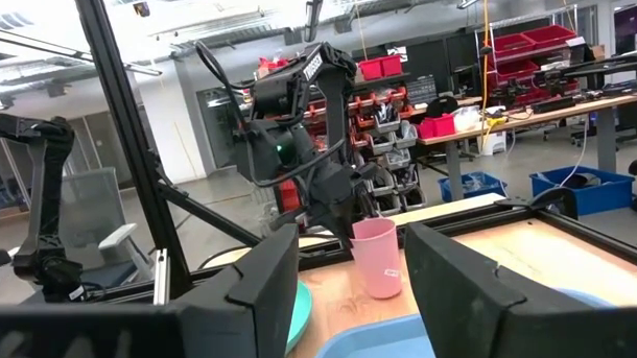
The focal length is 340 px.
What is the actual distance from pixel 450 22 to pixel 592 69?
1.799 meters

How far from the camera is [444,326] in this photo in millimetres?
79

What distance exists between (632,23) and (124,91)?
186.51 inches

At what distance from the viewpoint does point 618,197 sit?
2.136 metres

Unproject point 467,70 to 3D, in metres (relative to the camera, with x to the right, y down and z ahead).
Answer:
(1.543, -1.126, 3.471)

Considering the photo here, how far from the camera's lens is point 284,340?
8.5cm

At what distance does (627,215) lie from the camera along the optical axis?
205.8cm

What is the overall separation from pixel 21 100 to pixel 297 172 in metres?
5.536

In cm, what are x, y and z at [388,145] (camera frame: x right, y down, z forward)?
(42.6, -20.2, 203.8)

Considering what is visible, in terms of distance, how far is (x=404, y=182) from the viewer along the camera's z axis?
84.76 inches

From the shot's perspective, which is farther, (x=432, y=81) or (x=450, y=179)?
(x=432, y=81)

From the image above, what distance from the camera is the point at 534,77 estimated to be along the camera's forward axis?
3187 millimetres

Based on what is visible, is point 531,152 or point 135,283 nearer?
point 135,283

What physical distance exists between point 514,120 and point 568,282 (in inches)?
75.50

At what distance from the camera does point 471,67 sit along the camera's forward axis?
347.5cm

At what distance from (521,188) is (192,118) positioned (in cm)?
410.0

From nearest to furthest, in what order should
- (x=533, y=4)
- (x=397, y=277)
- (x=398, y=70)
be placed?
(x=397, y=277)
(x=398, y=70)
(x=533, y=4)

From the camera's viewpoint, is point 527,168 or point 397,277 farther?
point 527,168

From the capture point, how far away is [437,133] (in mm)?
2071

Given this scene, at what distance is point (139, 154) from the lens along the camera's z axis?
597 millimetres

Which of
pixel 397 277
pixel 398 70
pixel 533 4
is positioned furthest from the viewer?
pixel 533 4

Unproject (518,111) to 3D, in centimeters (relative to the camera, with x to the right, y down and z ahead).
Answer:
(136.3, -46.3, 227.8)

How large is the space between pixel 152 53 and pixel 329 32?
7.651 ft
